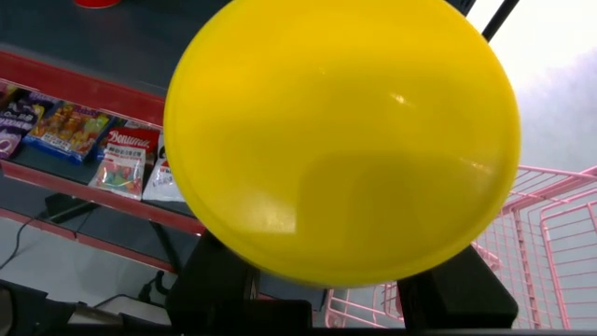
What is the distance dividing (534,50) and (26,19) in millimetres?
2652

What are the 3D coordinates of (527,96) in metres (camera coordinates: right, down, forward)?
(1.448, -0.446, 1.910)

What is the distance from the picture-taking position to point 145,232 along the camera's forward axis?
108.4 centimetres

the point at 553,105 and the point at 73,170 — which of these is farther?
the point at 553,105

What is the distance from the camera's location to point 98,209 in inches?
43.54

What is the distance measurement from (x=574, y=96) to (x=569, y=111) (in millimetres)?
135

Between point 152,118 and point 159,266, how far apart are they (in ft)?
2.869

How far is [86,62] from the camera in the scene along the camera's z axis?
1.199ft

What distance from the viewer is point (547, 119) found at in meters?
1.840

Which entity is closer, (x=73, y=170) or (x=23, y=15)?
(x=23, y=15)

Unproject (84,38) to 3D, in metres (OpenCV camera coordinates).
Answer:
(-0.263, -0.162, 0.387)

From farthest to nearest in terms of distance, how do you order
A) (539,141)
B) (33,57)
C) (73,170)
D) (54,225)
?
(539,141) → (54,225) → (73,170) → (33,57)

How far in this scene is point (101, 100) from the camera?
0.363 m

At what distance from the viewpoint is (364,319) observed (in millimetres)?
1018

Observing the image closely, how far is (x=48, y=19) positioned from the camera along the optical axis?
0.403 meters

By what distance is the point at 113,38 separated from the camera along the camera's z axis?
1.283 feet

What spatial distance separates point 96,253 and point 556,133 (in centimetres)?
240.1

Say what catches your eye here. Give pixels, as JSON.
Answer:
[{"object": "pink wire cart", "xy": [560, 244]}, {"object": "yellow-lidded can", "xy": [340, 140]}]
